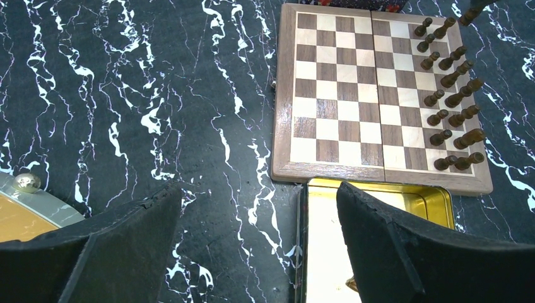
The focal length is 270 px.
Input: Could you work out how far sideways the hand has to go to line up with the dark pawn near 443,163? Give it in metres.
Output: Estimate: 0.233 m right.
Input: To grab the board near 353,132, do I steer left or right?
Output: Right!
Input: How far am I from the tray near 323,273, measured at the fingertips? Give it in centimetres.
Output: That's about 22.7 cm.
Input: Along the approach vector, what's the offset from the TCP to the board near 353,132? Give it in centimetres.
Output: Close to 17.3 cm.
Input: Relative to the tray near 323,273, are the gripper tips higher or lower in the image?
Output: The gripper tips are higher in the image.
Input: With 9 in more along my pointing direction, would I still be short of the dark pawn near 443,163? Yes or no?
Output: No.
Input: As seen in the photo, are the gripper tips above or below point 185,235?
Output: In the photo, the gripper tips are above point 185,235.
